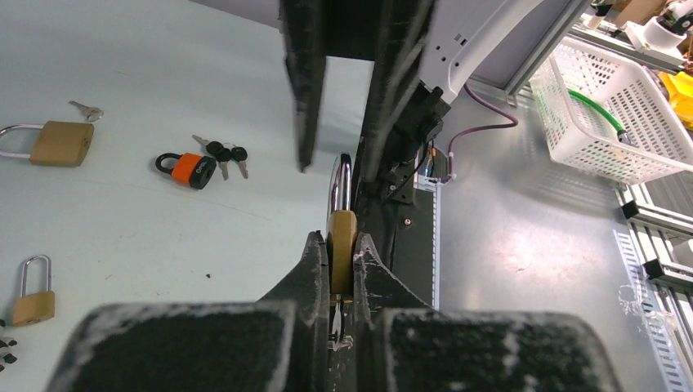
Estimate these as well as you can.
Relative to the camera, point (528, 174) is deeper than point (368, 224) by fifteen centimetres.
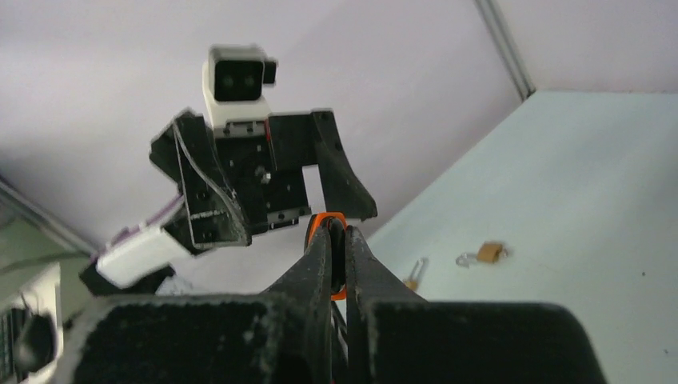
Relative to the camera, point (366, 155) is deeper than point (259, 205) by fifty-six centimetres.
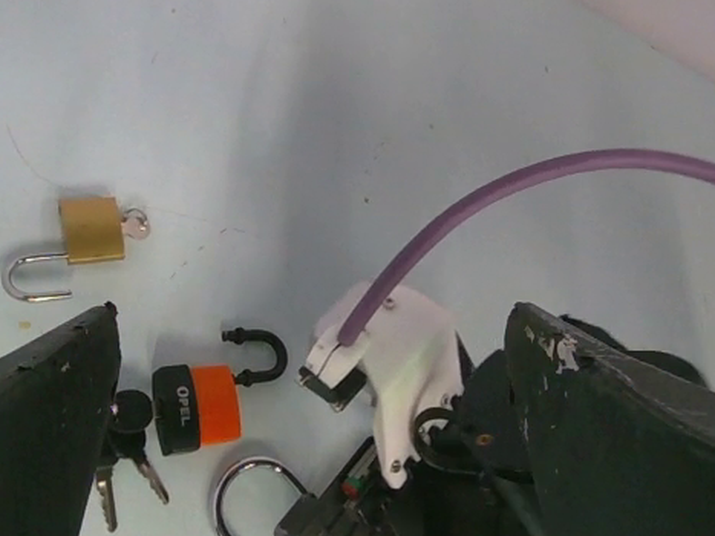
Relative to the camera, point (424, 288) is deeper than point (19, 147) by twelve centimetres.
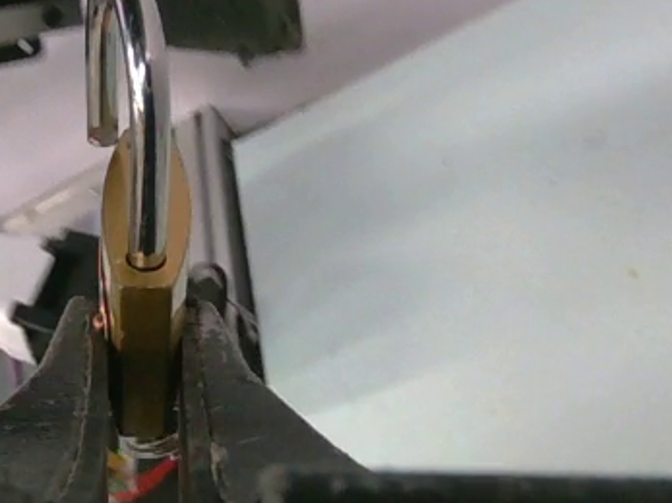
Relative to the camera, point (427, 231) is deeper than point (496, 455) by eleven centimetres.
